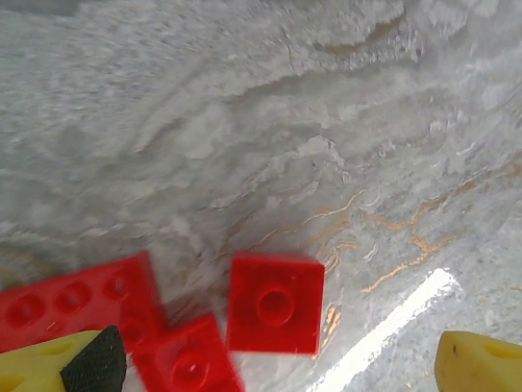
To set a cup down as far from the bright red studded plastic brick at (116, 293) as possible, which side of the image should it go on, left or right? Answer: Right
To centre the bright red studded plastic brick at (116, 293) in the shot, which way should the camera pan, left or right? Answer: Left
